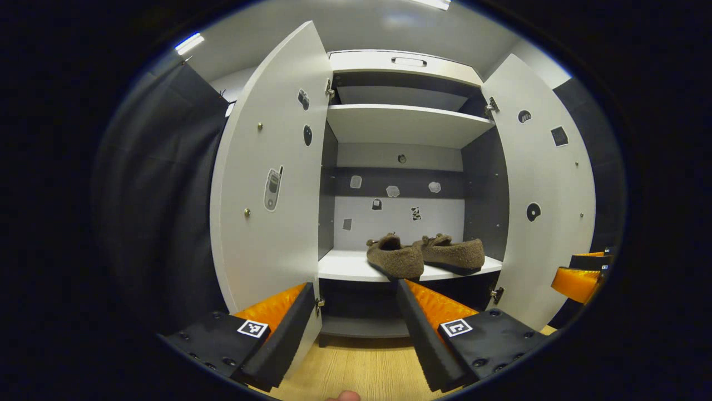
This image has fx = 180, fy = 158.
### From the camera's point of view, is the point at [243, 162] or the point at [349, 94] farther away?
the point at [349, 94]

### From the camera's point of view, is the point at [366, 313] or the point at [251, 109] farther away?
the point at [366, 313]

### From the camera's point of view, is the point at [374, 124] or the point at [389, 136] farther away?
the point at [389, 136]

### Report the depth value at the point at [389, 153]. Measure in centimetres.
63.2 cm

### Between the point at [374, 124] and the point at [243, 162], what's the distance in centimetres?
45.9 cm

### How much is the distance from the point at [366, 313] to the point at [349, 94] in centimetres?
87.1 cm

